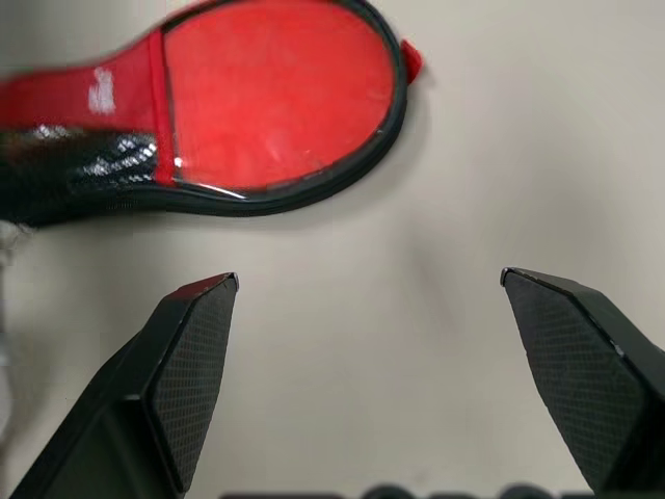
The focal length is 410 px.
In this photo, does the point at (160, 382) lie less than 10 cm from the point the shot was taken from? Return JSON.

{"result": true}

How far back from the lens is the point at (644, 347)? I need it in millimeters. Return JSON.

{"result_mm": 64}

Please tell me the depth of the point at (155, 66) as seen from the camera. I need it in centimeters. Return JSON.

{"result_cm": 24.8}

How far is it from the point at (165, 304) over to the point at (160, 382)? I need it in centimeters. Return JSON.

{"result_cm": 1.9}

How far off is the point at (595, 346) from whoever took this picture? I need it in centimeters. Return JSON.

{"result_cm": 6.8}

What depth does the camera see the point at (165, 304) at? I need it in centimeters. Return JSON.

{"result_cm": 7.6}

